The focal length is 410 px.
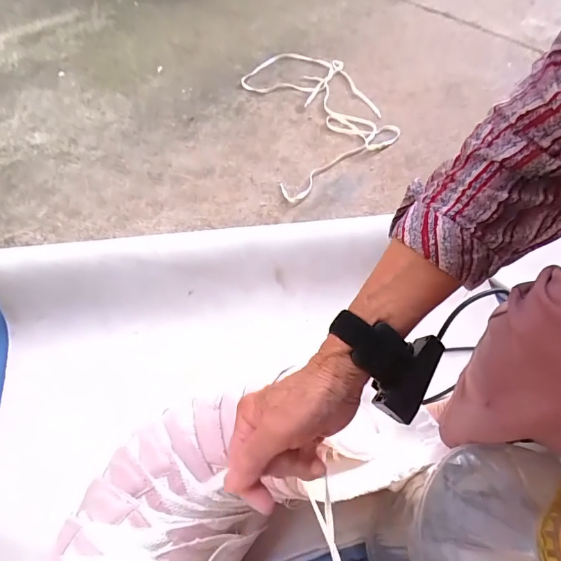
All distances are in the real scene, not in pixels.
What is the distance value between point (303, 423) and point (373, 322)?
8.4cm

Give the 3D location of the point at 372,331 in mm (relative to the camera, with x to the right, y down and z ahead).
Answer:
(64, 36, 285)

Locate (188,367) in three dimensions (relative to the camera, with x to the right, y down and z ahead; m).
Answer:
(-0.150, 0.142, 0.673)

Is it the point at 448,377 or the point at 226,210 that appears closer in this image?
the point at 448,377

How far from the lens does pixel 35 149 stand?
40.30 inches

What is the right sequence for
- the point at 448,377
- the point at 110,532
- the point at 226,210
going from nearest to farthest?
the point at 110,532, the point at 448,377, the point at 226,210

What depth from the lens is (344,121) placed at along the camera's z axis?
1.051 metres

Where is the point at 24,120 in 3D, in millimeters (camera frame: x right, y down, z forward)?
(-656, -410, 1112)

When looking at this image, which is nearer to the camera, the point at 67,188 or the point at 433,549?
the point at 433,549

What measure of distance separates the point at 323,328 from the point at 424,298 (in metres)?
0.398

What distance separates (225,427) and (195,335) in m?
0.310

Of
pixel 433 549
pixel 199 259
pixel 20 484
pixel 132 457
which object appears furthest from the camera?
pixel 199 259

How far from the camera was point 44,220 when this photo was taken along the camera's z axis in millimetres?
871

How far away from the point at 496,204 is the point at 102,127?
3.447ft

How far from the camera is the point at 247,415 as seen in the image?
0.974 ft

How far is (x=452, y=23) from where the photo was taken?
4.846 feet

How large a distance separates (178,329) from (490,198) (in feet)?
1.767

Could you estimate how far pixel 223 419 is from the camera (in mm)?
401

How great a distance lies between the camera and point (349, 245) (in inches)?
27.88

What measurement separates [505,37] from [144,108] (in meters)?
1.225

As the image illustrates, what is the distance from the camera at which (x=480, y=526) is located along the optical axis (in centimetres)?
25.7

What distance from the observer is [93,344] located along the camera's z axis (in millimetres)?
657

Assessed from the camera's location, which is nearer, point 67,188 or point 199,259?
point 199,259
